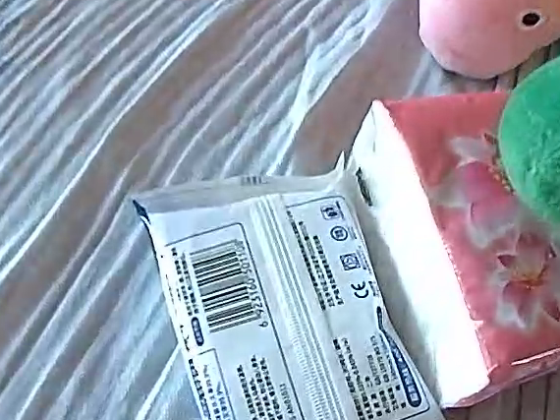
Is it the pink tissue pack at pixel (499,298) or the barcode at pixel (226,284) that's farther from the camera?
barcode

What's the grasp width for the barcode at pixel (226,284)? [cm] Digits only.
1.7

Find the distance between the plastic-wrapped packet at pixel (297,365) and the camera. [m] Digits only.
0.160

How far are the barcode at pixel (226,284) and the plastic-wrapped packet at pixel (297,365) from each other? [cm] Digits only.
3.2

